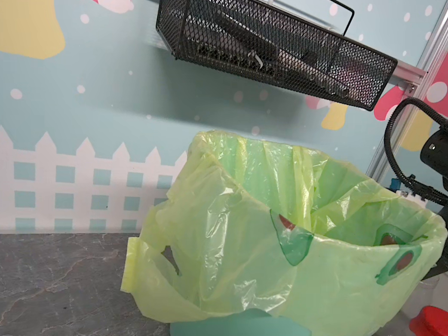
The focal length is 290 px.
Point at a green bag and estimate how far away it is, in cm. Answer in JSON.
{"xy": [288, 235], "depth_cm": 17.9}
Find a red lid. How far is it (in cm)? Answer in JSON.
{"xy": [445, 335], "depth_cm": 35.5}
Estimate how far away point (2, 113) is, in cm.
43.8
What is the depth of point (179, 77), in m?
0.525
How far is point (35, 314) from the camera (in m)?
0.368
